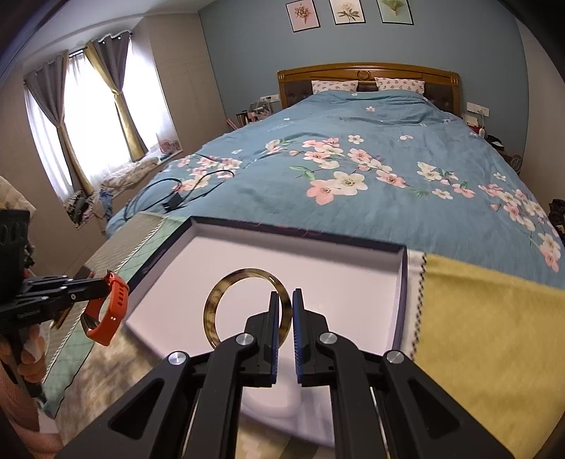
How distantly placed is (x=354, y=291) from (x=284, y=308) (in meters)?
0.106

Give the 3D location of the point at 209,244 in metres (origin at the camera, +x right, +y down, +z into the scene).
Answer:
(-0.109, 0.000, 0.304)

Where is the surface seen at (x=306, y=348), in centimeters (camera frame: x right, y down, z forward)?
(0.9, 4.0, 7.6)

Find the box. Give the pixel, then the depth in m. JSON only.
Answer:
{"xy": [318, 268], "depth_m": 0.234}

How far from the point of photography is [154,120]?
1.977 metres

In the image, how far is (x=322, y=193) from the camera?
45.6 centimetres

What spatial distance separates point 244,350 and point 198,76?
3.005 m

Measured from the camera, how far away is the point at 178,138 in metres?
2.048

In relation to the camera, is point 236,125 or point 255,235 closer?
point 255,235

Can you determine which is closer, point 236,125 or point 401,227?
point 401,227

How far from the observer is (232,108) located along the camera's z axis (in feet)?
7.906

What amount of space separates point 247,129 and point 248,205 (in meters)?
0.983

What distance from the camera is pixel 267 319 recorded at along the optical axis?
0.091 meters

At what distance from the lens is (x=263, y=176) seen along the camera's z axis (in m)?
0.547

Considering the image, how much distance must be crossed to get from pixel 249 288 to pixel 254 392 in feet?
0.369

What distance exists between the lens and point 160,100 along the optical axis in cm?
172.6

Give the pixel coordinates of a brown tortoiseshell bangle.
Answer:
(215, 298)

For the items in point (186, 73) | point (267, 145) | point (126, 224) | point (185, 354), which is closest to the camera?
point (185, 354)

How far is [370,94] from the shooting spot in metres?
1.353
